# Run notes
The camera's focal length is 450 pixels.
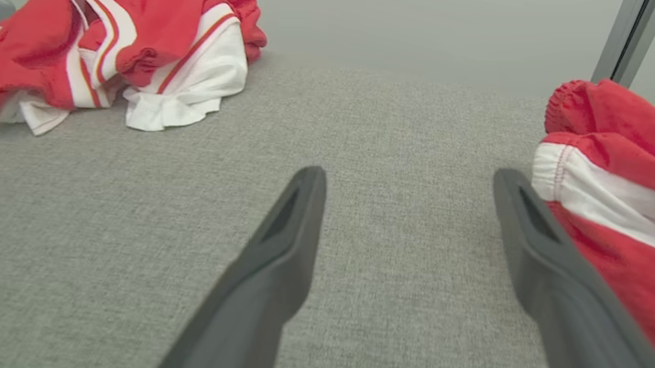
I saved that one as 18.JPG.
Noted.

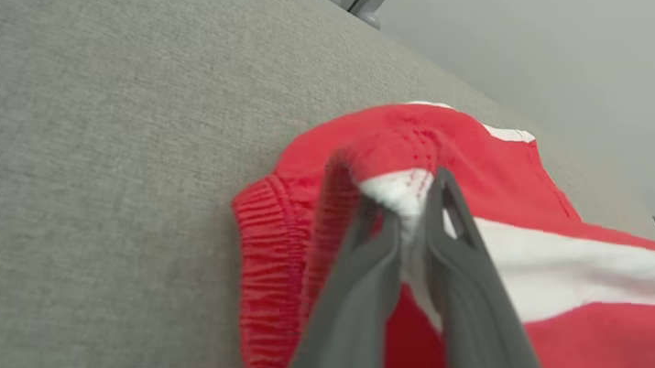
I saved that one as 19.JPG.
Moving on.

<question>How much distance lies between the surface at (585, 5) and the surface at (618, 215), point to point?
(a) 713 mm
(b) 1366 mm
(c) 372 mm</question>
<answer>c</answer>
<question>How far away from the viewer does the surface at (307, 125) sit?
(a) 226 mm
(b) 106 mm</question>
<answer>a</answer>
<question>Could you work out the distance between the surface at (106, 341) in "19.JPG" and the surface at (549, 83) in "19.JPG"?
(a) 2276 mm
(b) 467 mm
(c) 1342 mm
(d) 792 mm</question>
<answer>d</answer>
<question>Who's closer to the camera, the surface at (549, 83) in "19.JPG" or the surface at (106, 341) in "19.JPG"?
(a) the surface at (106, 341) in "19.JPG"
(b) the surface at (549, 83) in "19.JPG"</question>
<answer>a</answer>
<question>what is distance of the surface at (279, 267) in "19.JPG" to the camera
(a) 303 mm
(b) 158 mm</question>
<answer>b</answer>
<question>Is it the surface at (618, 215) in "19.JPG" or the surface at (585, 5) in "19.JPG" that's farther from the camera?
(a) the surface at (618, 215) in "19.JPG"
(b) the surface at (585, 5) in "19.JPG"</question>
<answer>b</answer>
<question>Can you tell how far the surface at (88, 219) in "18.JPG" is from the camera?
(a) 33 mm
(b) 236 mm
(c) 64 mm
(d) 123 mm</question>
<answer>b</answer>
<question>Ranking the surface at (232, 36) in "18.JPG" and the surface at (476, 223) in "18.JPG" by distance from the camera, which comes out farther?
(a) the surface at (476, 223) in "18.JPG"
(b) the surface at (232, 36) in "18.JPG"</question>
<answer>b</answer>
